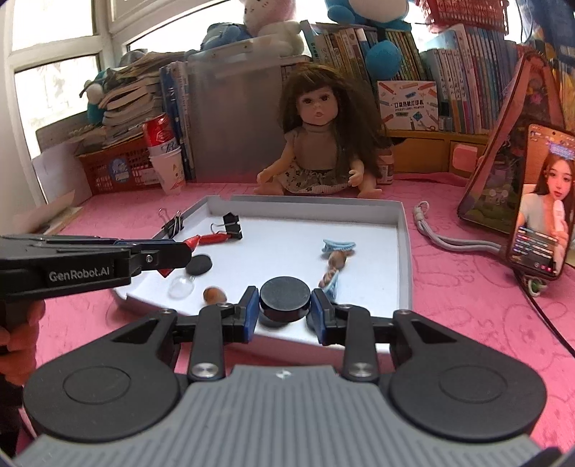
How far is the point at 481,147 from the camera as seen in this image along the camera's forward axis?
1.319 feet

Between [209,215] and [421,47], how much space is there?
55.5cm

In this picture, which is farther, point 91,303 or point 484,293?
point 91,303

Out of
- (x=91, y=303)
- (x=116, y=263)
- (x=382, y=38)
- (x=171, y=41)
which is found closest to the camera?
(x=116, y=263)

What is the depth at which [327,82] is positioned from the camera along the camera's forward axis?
1.213 feet

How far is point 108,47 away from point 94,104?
0.352 meters

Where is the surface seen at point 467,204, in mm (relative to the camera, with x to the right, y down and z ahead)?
(253, -34, 307)

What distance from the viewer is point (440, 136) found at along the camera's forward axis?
42.9cm

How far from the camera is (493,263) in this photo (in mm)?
243

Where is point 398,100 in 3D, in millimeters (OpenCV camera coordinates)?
(217, -242, 433)

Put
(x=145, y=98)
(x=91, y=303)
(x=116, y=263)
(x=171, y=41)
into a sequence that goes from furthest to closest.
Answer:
1. (x=171, y=41)
2. (x=145, y=98)
3. (x=91, y=303)
4. (x=116, y=263)

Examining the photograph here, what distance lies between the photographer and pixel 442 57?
36.3 centimetres

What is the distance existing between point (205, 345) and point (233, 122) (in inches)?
21.97

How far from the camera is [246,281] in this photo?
28.7cm

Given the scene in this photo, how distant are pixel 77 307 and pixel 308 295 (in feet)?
1.046

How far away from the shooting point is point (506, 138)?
23.1 centimetres

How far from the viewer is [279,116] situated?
456mm

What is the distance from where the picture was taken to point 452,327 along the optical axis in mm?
191

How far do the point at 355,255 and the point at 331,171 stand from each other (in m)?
0.199

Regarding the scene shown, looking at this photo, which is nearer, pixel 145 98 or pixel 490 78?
pixel 490 78

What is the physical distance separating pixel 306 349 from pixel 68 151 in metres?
0.908

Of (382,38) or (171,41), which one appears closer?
(382,38)

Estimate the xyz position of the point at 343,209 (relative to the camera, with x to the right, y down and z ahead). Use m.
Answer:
(0.082, -0.026, 0.359)
